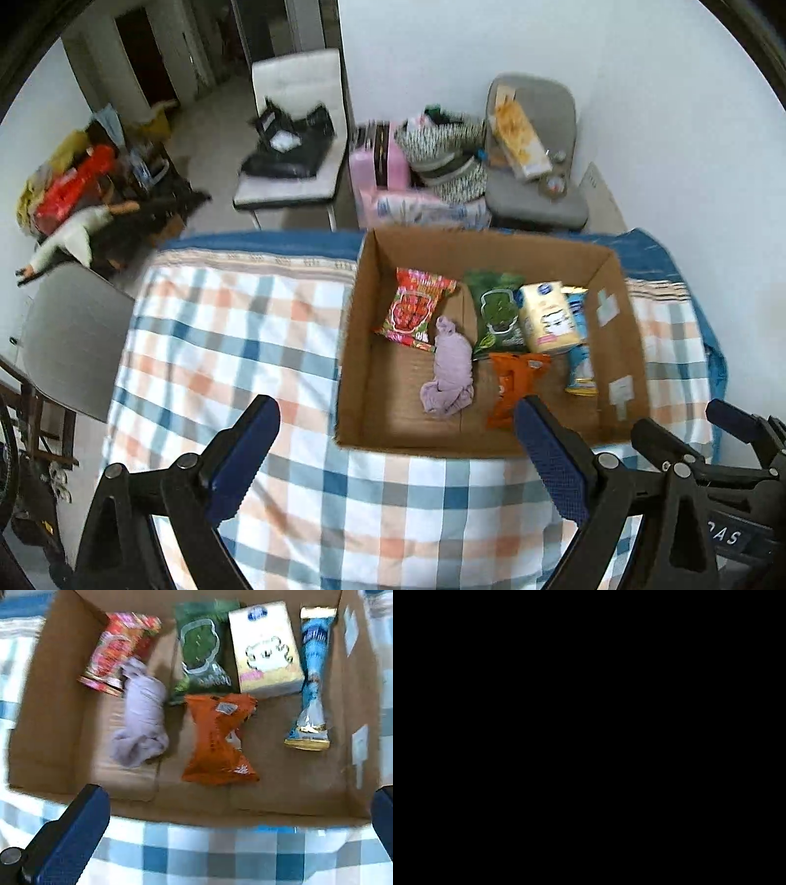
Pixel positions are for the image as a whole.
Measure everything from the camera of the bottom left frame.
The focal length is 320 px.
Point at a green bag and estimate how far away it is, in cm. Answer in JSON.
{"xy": [203, 651], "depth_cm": 32.7}
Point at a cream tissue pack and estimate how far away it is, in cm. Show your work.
Position in the image: (265, 651)
Endpoints: (234, 656), (296, 645)
Size in pixels = √((296 − 234)² + (656 − 645)²) = 63 px
True size ≈ 6.2 cm
Distance = focal length × true size ÷ size in pixels = 320 × 6.2 ÷ 63 = 31.5 cm
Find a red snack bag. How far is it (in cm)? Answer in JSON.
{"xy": [118, 653], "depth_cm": 35.3}
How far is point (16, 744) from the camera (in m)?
0.26
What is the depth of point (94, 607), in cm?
37.1
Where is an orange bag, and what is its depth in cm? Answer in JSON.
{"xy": [219, 741], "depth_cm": 28.4}
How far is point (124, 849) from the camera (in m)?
0.31
